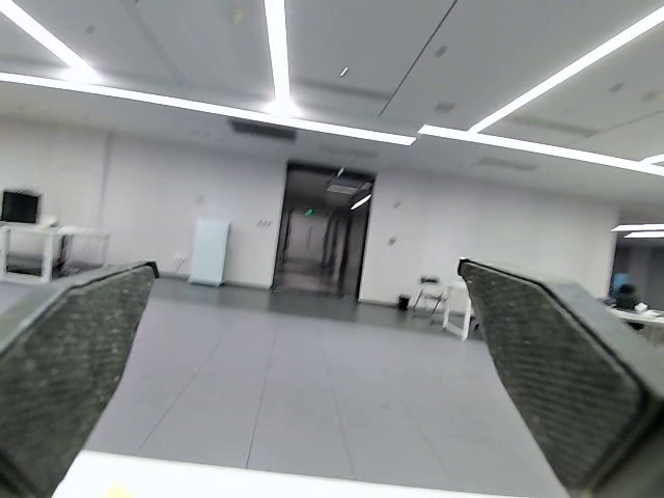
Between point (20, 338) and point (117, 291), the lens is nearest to point (20, 338).
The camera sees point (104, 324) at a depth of 8cm.
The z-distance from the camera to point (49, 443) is 7cm.
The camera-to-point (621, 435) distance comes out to 6cm.
